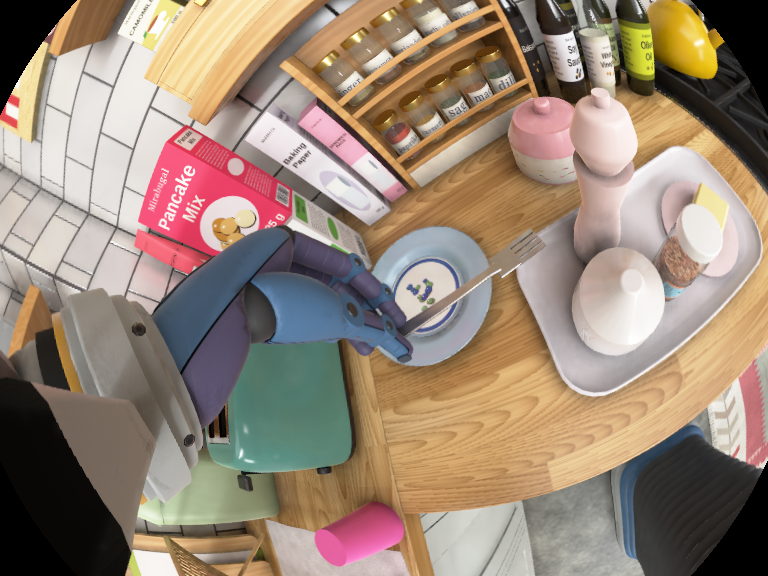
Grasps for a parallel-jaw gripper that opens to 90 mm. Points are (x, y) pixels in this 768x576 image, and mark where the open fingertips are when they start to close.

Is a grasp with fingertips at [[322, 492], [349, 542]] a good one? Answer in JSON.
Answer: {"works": false, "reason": "finger_hits_object"}

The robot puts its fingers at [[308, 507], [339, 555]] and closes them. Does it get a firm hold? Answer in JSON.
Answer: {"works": false, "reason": "slips"}

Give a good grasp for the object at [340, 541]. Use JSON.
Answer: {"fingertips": [[333, 513], [368, 563]]}

